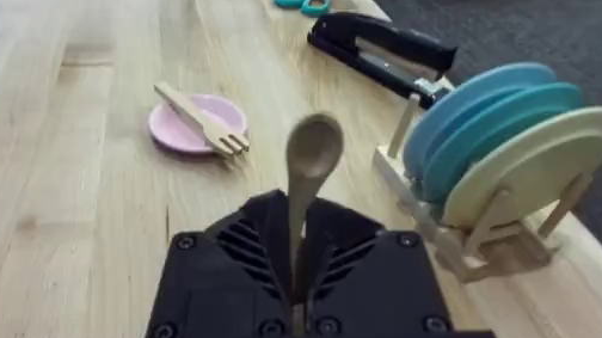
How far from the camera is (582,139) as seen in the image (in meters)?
0.24

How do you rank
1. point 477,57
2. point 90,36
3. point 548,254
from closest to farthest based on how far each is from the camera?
point 548,254, point 90,36, point 477,57

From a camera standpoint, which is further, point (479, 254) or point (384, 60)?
point (384, 60)

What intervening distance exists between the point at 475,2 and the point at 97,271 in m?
3.72

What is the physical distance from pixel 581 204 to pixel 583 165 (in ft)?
5.77

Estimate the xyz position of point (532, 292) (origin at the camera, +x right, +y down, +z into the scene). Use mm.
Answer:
(153, 81, 291)

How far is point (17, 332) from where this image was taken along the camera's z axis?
22.1 cm

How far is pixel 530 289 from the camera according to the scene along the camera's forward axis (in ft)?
0.96

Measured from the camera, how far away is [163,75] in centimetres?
42.2

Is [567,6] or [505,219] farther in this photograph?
[567,6]

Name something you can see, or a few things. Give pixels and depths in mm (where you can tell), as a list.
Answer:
- plate (184, 130): 356 mm
- round-ended wooden utensil (312, 153)

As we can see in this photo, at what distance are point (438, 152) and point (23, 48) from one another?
401 mm

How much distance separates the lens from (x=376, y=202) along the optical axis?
33.4 cm

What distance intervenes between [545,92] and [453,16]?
3.17m

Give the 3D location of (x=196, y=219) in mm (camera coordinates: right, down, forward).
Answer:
(-71, 34, 295)

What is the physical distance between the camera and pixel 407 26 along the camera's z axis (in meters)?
2.85

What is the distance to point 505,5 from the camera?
11.308 feet

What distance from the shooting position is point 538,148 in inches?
9.15
